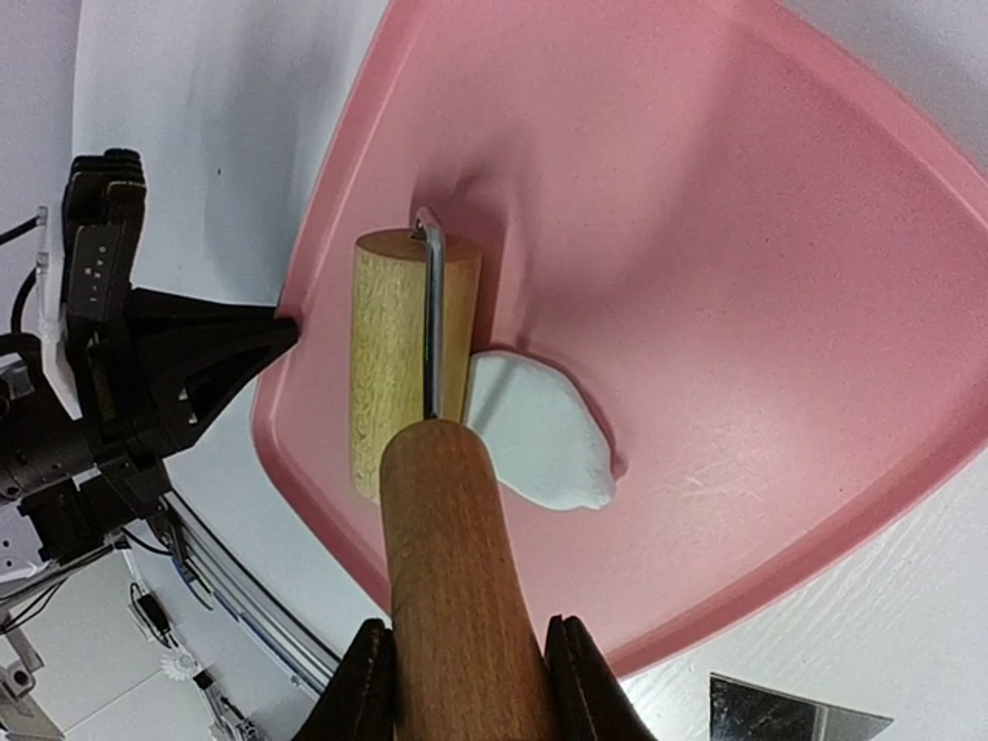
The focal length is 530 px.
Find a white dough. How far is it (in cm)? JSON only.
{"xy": [530, 416], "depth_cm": 17.6}
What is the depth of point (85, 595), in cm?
114.5
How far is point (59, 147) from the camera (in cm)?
39.8
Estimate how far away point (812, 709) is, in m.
0.154
